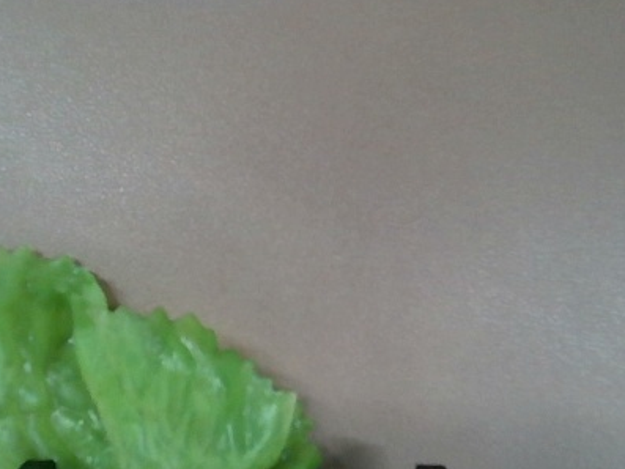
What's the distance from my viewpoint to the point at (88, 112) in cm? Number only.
16.5
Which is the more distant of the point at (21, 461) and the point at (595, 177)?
point at (595, 177)
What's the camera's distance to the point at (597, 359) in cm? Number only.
17.1
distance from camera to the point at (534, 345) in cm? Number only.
17.0
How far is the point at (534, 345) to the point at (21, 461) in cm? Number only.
13.7
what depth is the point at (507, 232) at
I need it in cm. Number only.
17.3
